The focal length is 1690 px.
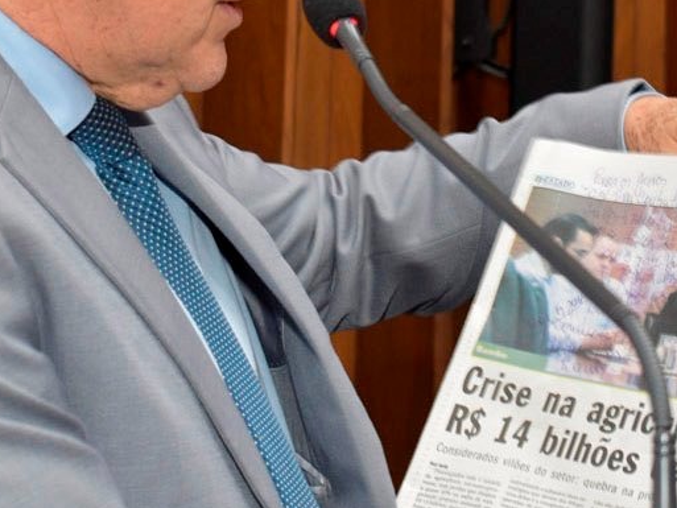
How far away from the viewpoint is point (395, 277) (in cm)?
165

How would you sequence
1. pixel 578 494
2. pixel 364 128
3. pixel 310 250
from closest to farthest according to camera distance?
pixel 578 494
pixel 310 250
pixel 364 128

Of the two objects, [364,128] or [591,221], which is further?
[364,128]

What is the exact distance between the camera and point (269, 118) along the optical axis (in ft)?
8.79

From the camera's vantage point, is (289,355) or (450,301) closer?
(289,355)

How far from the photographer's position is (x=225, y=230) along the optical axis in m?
1.35

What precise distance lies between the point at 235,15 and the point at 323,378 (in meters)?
0.30

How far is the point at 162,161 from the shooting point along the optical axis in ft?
4.45

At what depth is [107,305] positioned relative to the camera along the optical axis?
3.48 feet

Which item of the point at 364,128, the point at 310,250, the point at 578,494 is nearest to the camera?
the point at 578,494

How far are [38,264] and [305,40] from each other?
1.72m

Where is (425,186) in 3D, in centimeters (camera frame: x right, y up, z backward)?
(8, 6, -163)

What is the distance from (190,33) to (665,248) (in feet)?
1.23

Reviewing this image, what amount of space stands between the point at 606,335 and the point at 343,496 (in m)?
0.26

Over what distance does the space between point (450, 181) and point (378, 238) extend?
3.5 inches

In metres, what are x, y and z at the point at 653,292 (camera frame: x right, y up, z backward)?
(0.23, -0.03, -1.21)

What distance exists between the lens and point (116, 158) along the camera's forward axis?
4.08ft

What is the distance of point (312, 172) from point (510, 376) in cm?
50

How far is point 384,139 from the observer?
9.57ft

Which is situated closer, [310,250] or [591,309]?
[591,309]

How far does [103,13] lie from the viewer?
46.3 inches

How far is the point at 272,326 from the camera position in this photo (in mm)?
1385

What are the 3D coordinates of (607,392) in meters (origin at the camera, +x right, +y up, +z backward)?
(0.19, -0.10, -1.19)
